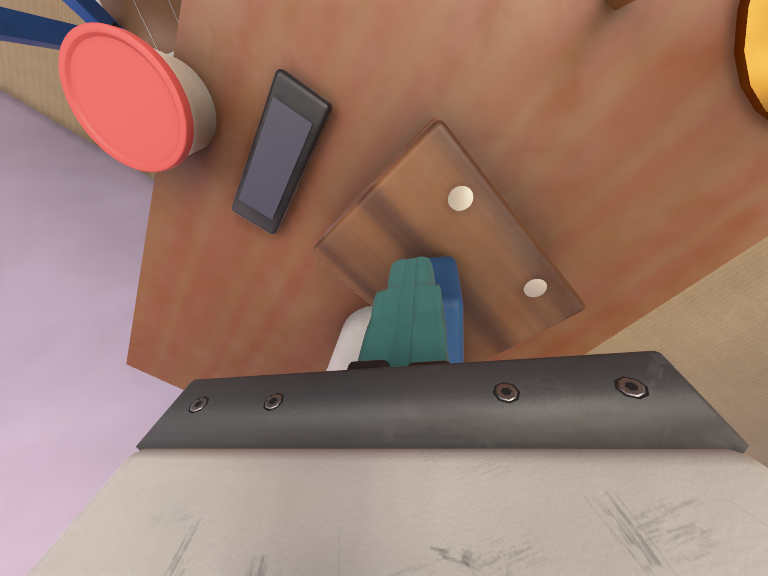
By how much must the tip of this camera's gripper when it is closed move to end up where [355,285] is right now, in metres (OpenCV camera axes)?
(-0.039, 0.005, 0.083)

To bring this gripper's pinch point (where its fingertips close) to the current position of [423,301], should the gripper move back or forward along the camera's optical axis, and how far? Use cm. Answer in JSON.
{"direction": "back", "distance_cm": 4.2}

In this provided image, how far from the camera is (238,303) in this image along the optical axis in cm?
37.9

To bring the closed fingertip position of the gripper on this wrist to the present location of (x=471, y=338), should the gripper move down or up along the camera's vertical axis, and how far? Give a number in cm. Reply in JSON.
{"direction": "down", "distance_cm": 5.1}

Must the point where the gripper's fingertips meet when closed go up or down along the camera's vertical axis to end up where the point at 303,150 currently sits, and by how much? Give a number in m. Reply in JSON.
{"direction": "up", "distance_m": 0.115}

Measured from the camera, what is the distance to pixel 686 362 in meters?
1.21

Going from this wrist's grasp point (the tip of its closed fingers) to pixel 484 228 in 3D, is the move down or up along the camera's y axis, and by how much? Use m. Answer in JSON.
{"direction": "up", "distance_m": 0.034}

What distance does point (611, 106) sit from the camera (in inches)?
8.89

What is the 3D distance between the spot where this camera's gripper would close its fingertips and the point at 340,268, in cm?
9.2

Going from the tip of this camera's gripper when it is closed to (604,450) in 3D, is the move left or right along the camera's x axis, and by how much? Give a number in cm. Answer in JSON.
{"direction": "right", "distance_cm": 1.8}

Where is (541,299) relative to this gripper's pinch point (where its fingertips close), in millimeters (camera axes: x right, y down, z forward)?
(105, 16, 69)

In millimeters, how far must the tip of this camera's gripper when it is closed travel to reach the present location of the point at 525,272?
106

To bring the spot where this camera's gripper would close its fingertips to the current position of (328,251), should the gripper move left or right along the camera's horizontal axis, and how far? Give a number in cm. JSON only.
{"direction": "left", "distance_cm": 5.8}

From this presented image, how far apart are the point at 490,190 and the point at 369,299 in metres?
0.12

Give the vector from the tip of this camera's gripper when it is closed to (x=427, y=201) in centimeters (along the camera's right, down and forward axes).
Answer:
(1.3, -5.1, 4.1)

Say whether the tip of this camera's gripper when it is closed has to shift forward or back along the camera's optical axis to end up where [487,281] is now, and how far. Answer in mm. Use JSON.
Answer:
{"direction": "forward", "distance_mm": 67}

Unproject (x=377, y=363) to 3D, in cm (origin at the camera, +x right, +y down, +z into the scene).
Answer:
(-0.2, 2.2, 8.2)

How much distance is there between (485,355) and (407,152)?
0.594 ft

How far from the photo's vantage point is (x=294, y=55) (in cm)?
23.3

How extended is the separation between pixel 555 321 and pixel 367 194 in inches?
6.96
